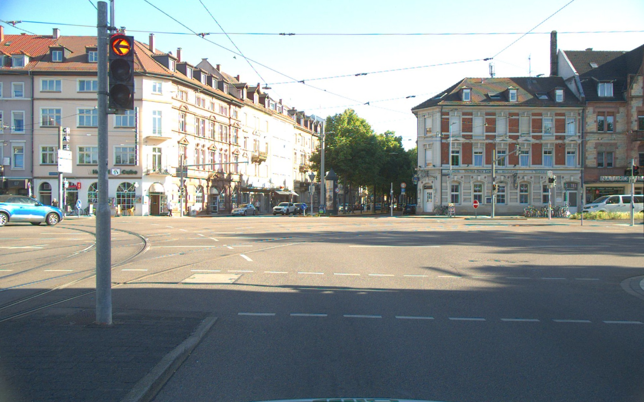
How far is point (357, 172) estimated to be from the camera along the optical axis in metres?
68.3

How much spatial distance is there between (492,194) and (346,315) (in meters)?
48.5

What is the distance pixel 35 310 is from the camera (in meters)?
6.98

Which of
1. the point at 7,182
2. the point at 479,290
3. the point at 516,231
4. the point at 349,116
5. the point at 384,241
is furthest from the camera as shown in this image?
the point at 349,116

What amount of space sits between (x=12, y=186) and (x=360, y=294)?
57.5m

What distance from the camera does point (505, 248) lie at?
54.0 feet

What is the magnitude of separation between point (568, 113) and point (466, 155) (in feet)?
39.0

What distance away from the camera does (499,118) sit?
58.2 metres

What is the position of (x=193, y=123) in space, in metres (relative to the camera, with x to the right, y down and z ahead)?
(-15.72, -8.28, 63.66)

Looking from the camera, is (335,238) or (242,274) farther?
(335,238)

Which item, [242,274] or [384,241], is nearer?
[242,274]

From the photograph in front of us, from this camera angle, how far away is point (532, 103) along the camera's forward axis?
58.0 m

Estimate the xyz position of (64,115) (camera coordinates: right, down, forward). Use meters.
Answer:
(-27.63, -8.24, 57.04)

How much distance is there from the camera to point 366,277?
1038 centimetres

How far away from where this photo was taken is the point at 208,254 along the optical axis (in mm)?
13775

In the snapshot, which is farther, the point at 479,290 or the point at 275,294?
the point at 479,290

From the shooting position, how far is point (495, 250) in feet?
51.9

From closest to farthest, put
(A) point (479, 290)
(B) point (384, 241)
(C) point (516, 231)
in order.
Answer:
(A) point (479, 290) → (B) point (384, 241) → (C) point (516, 231)

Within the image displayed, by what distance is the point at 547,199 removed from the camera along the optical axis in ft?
192

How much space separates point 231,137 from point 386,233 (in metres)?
54.0

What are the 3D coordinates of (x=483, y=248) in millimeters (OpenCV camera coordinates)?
(4770, 1476, 16590)

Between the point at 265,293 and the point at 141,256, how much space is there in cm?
635

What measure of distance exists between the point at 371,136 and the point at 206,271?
2358 inches
